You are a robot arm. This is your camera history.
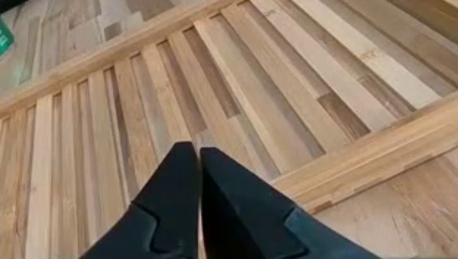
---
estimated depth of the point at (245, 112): 32 cm.
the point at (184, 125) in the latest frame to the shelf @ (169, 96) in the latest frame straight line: 4 cm.
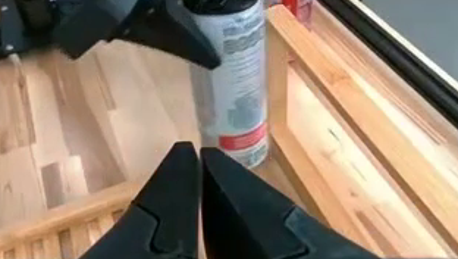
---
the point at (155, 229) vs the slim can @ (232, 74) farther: The slim can @ (232, 74).
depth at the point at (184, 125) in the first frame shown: 33 cm.
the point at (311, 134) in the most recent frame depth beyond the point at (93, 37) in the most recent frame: 26 cm.
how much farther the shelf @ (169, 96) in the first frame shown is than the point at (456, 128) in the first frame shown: 12 cm.
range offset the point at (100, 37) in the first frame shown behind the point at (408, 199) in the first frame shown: 24 cm.
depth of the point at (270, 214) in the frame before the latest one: 7 cm.
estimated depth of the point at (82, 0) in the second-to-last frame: 58 cm.
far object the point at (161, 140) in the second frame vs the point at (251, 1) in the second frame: The point at (161, 140) in the second frame.
